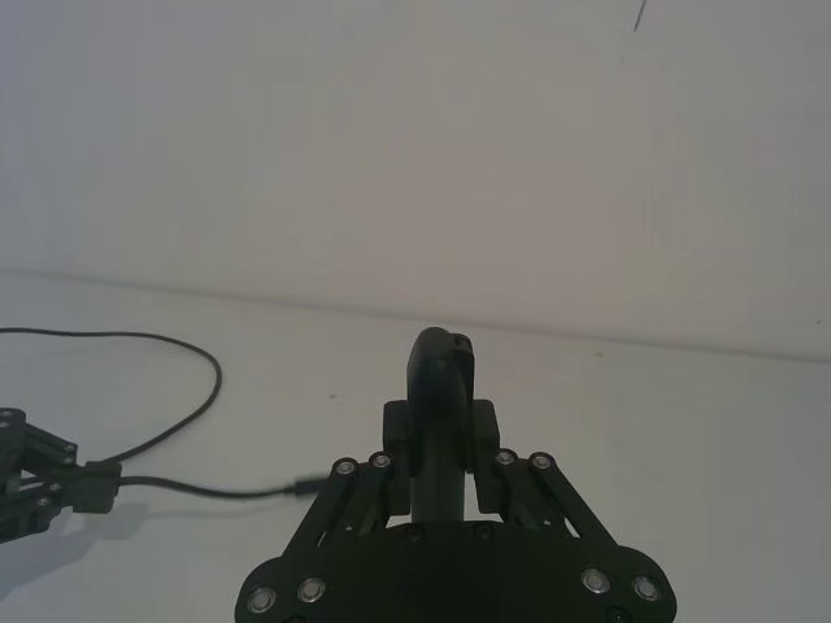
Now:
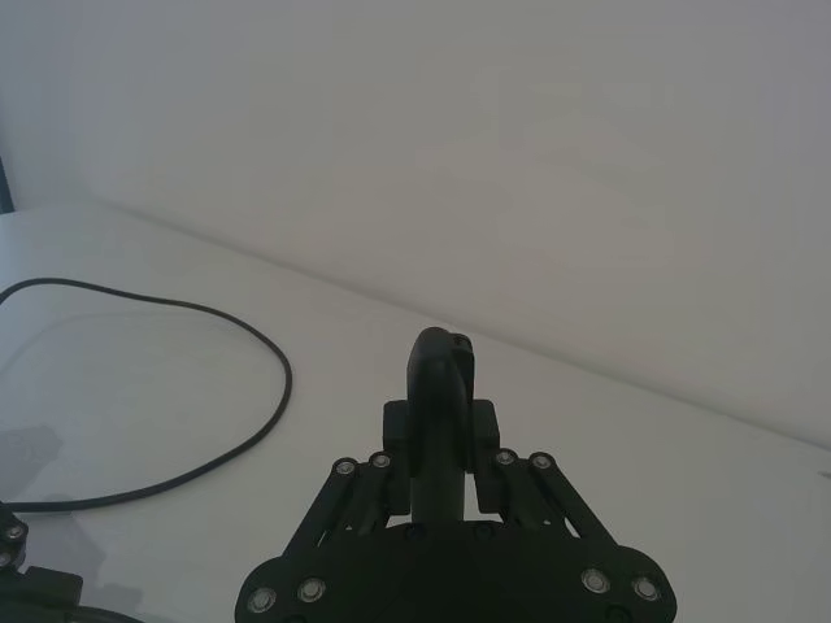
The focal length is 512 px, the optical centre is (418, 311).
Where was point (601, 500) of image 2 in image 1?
hidden
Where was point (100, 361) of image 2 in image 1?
[60, 382]
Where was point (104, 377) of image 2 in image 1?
[68, 392]
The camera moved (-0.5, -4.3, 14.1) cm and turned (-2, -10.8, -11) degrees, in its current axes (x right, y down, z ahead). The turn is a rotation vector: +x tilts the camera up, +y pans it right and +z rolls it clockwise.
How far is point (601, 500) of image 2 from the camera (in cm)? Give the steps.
Match in image 1: hidden, so can't triangulate
Depth by eye ≈ 31.5 cm
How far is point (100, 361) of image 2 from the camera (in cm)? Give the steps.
Match in image 1: (60, 382)
Lens distortion: small
With the camera's turn undone = (60, 382) rotated by (2, 10.8, 11) degrees = (184, 304)
Parallax in x = 184 − 100 = 84 px
Pixels from centre = 184 − 418 = -234 px
Depth = (focal length × move right − pixels from centre × move ahead) ÷ parallax = (512 × (-0.5) − (-234) × 14.1) ÷ 84 = (-256 − (-3299.4)) ÷ 84 = 3043.4 ÷ 84 = 36.2 cm
